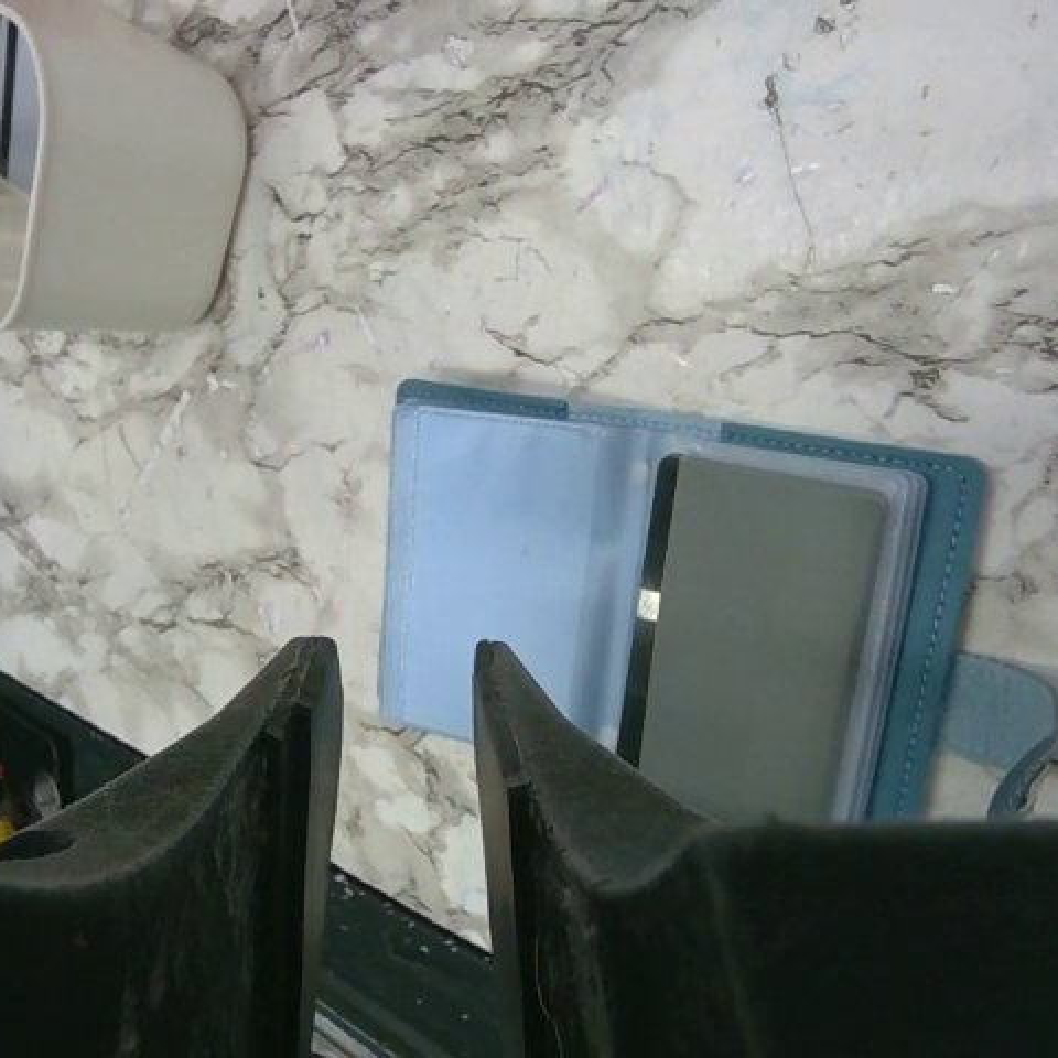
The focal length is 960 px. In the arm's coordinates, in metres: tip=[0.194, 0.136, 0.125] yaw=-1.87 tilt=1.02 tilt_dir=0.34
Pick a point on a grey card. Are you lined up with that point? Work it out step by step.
Grey card: pixel (765, 571)
Where the gripper would land if lowered straight down: (725, 577)
Error right in the picture: about 0.009 m
Error up in the picture: about 0.002 m
Picture right, in the arm's axes = (cos(yaw), sin(yaw)) = (cos(-1.87), sin(-1.87)) = (-0.295, -0.956)
Picture up, in the arm's axes = (-sin(yaw), cos(yaw)) = (0.956, -0.295)
Move = error right * picture right + error up * picture up = 0.009 * (-0.295, -0.956) + 0.002 * (0.956, -0.295) = (-0.001, -0.009) m
Goal = tip + move = (0.194, 0.136) + (-0.001, -0.009) = (0.193, 0.127) m
Distance to move = sqrt((-0.001)^2 + (-0.009)^2) = 0.009 m
Lined up (within 0.02 m)? 0.009 < 0.02, so yes
